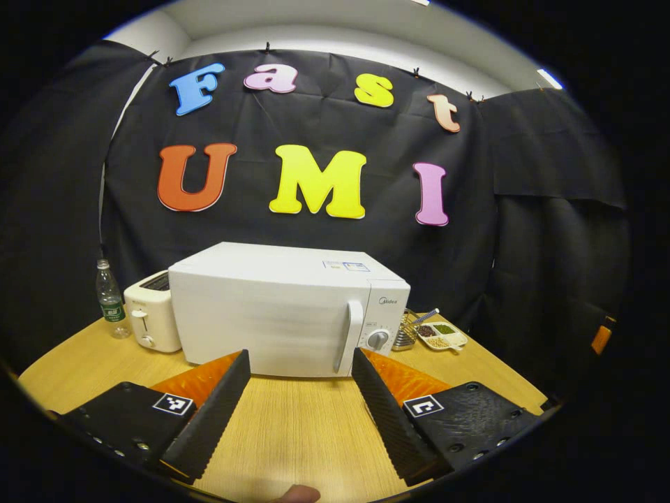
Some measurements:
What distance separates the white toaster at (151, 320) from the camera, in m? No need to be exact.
approximately 0.30 metres
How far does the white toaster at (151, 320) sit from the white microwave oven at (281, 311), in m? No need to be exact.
approximately 0.28 metres
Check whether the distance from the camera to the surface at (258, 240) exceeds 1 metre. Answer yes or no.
no
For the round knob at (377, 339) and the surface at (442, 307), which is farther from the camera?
the surface at (442, 307)
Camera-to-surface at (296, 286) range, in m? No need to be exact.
approximately 0.31 metres
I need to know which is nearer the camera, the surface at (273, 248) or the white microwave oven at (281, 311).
the white microwave oven at (281, 311)
